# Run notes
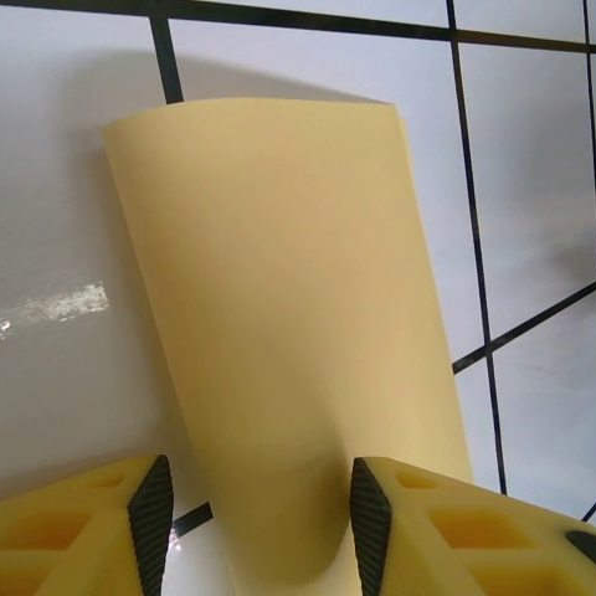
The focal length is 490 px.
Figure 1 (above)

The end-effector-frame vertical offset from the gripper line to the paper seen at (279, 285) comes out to 35 millimeters up.
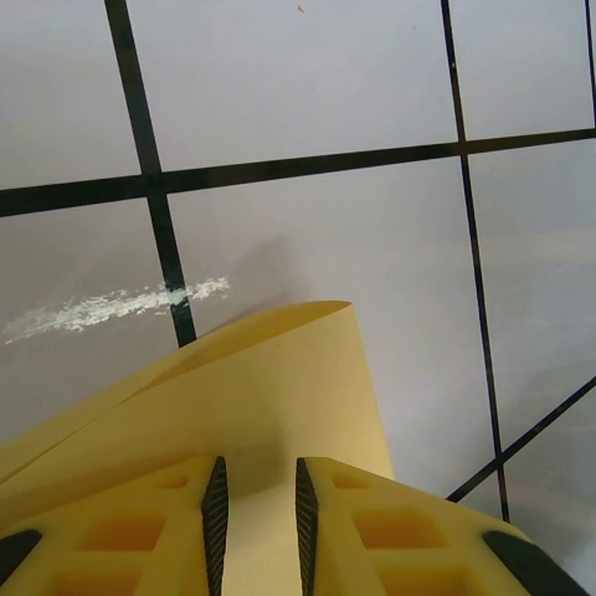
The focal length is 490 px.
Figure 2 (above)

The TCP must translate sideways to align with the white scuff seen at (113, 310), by 25 millimeters left.
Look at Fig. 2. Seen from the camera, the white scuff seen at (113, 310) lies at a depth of 84 millimeters.
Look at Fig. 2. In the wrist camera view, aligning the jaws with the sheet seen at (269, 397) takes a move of 2 millimeters right and 10 millimeters up.
